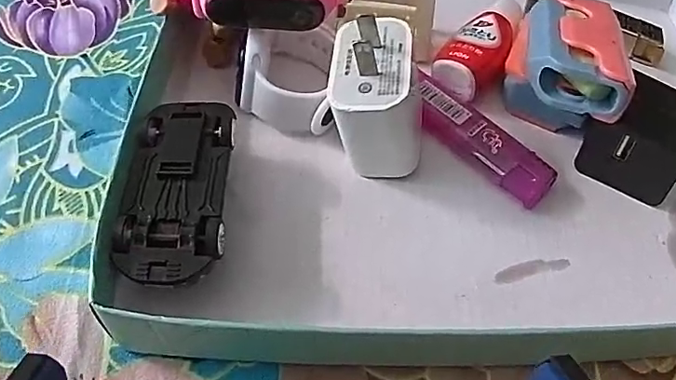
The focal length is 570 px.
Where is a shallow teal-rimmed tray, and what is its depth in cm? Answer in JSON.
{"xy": [483, 333], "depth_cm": 14.7}
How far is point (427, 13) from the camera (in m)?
0.241
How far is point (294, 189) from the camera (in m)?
0.213
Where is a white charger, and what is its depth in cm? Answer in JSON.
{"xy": [376, 109], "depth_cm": 17.9}
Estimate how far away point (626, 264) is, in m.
0.191
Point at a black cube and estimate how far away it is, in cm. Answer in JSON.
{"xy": [631, 147], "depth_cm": 19.6}
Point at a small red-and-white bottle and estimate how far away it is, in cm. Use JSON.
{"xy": [470, 47], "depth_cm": 23.2}
